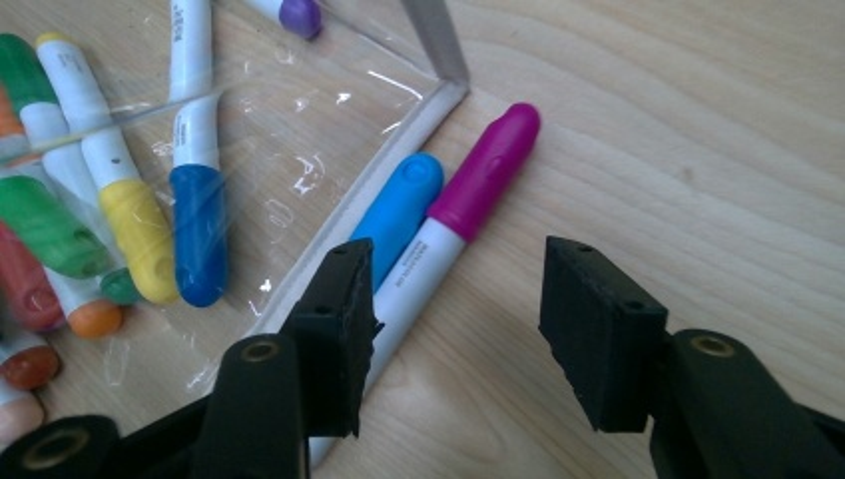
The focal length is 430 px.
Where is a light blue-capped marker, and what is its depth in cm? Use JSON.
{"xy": [399, 204], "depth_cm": 13.4}
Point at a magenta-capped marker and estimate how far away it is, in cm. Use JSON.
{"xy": [479, 184], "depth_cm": 13.2}
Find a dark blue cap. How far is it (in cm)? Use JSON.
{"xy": [198, 240], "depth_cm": 14.2}
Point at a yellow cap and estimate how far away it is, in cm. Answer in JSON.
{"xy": [140, 234], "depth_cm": 14.8}
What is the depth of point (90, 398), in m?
0.155
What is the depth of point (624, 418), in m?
0.074
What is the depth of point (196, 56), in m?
0.163
